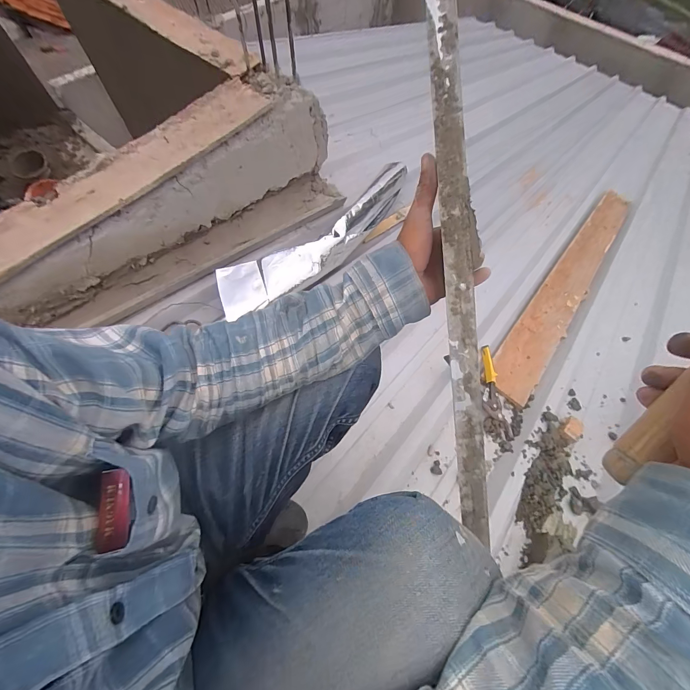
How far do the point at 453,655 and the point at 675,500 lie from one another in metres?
0.137

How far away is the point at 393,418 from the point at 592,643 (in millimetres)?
636

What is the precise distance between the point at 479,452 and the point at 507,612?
147 millimetres

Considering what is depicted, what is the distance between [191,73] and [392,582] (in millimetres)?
1354

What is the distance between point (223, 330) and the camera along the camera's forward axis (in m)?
0.325

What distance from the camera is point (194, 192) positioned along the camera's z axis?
81.0 centimetres

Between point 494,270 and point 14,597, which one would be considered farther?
point 494,270

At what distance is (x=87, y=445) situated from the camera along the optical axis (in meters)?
0.218

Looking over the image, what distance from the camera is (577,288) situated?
3.789 feet

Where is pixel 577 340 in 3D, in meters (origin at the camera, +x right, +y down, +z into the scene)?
(0.725, -0.015, 1.036)

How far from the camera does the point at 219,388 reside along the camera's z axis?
0.311 meters

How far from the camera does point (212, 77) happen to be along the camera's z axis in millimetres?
950

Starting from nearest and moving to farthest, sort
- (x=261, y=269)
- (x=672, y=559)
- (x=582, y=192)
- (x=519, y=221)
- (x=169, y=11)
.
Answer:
(x=672, y=559) < (x=261, y=269) < (x=169, y=11) < (x=519, y=221) < (x=582, y=192)

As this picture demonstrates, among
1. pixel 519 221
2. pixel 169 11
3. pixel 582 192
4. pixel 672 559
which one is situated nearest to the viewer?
pixel 672 559

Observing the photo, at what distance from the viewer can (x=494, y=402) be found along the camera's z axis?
828 mm

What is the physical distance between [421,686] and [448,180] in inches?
14.07

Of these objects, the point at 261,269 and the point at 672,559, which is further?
the point at 261,269

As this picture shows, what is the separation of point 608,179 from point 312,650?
2388 mm

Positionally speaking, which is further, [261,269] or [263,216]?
[263,216]

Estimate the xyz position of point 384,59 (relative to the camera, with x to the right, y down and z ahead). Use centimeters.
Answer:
(25.6, -186.6, 217.0)

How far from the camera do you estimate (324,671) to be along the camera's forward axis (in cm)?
19.5

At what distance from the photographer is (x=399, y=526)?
0.219 meters

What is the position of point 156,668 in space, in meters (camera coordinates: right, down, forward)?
(-0.119, 0.205, 0.210)
